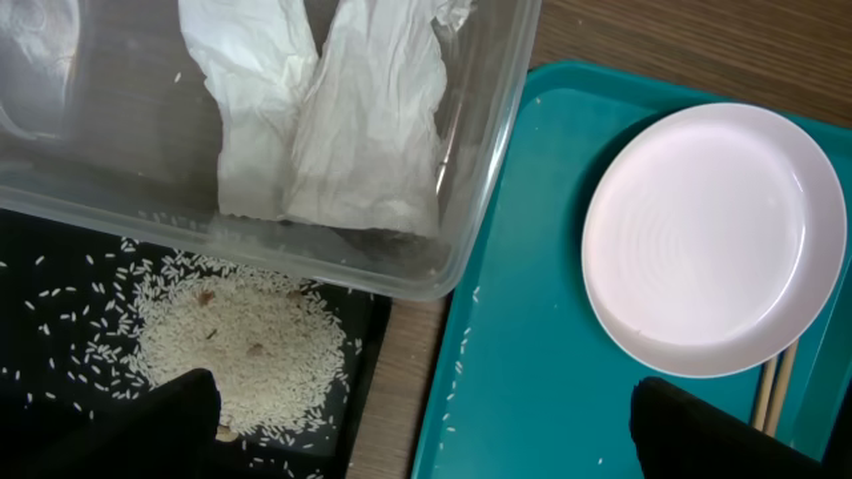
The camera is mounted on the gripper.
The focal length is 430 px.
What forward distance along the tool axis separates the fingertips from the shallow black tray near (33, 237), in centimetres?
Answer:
17.9
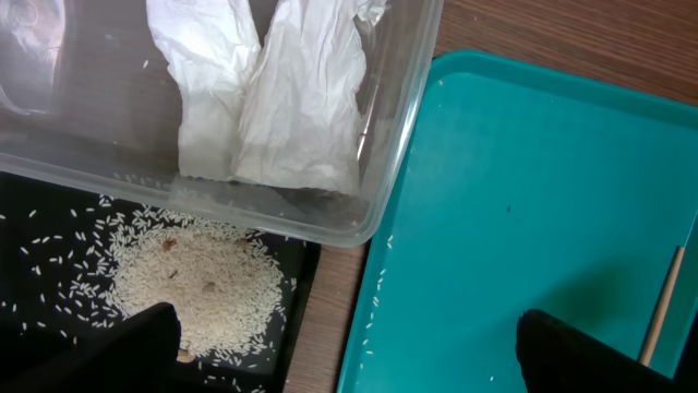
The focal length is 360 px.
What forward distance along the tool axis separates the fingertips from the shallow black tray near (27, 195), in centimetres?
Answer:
17.8
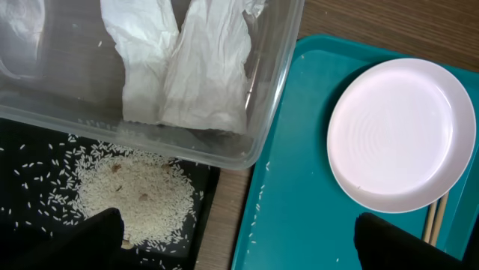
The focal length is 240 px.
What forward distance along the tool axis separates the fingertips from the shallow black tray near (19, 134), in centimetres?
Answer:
17.8
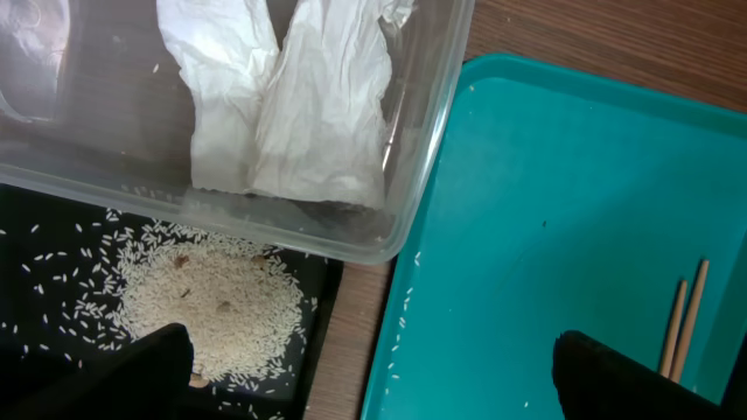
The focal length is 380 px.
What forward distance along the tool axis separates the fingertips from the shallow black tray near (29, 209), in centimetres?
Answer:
17.8
